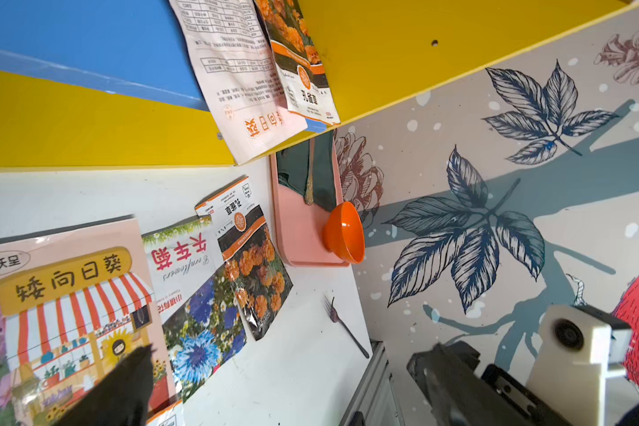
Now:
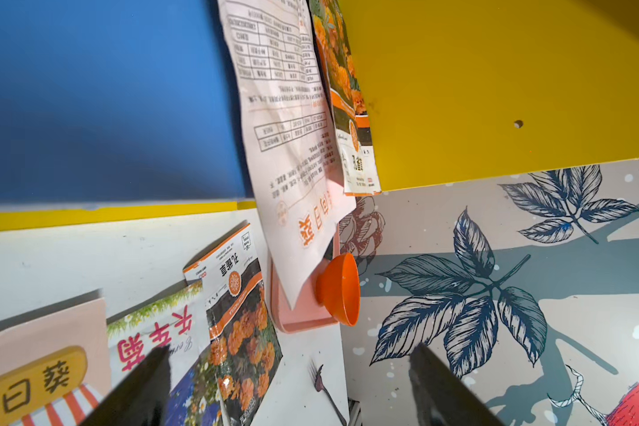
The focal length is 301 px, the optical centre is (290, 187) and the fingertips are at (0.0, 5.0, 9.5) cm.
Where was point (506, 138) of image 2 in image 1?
[426, 56]
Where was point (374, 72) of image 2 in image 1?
[326, 29]
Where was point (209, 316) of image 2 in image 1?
[220, 243]
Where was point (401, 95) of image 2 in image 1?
[346, 42]
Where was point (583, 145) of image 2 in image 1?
[488, 46]
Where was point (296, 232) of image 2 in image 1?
[242, 127]
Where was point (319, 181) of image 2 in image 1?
[267, 104]
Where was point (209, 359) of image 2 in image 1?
[225, 275]
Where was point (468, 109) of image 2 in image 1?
[397, 40]
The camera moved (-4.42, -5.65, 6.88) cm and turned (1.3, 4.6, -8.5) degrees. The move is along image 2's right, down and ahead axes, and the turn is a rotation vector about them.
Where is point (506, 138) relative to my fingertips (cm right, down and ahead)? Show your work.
Same point in image 1: (426, 56)
Lens distortion: small
Without the rotation = (426, 56) rotated by (-1.3, -4.6, 8.5) degrees = (413, 87)
Parallax in x = 413 - 506 = -93 px
Pixels from centre = 413 - 290 = 123 px
Depth = (focal length · move right - pixels from centre · move ahead) / parallax = (301 · (-4.42) - 123 · 6.88) / (-93) = (-1330.42 - 846.24) / (-93) = -2176.66 / (-93) = 23.4 cm
Right of the camera ≈ 16.8 cm
Down from the camera ≈ -3.5 cm
From the fingertips = (right, down, depth) - fingertips = (16.8, -3.5, 23.4) - (0.0, 5.0, 9.5) = (16.8, -8.5, 13.9) cm
Is that point where the fingertips would close? no
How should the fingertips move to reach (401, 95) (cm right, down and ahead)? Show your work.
Same point in image 1: (346, 42)
Lens distortion: small
Without the rotation = (346, 42) rotated by (-1.3, -4.6, 8.5) degrees = (341, 60)
Parallax in x = 341 - 401 = -60 px
Pixels from centre = 341 - 290 = 51 px
Depth = (focal length · move right - pixels from centre · move ahead) / parallax = (301 · (-4.42) - 51 · 6.88) / (-60) = (-1330.42 - 350.88) / (-60) = -1681.3 / (-60) = 28.0 cm
Right of the camera ≈ 10.3 cm
Down from the camera ≈ -8.0 cm
From the fingertips = (right, down, depth) - fingertips = (10.3, -8.0, 28.0) - (0.0, 5.0, 9.5) = (10.3, -13.0, 18.5) cm
Is that point where the fingertips would close? no
